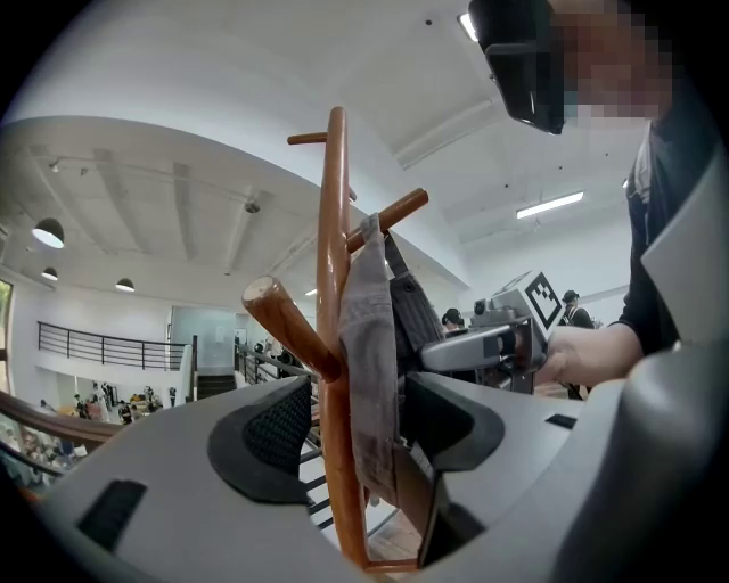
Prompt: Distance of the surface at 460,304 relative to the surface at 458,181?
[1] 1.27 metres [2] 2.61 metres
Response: [2] 2.61 metres

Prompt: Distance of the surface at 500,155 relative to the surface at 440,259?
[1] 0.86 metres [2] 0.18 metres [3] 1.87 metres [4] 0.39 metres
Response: [3] 1.87 metres

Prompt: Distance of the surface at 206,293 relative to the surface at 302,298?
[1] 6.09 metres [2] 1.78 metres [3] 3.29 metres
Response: [3] 3.29 metres

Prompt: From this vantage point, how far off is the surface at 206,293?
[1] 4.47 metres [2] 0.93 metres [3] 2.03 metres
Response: [1] 4.47 metres

